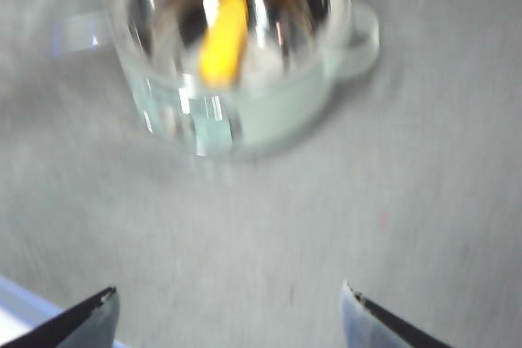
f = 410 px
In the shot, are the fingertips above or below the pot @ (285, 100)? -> below
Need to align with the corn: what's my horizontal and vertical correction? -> left by 14 mm / up by 92 mm
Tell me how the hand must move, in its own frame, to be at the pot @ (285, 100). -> right by 46 mm / up by 34 mm / forward by 298 mm
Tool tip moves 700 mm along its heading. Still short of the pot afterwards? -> no
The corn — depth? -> 455 mm
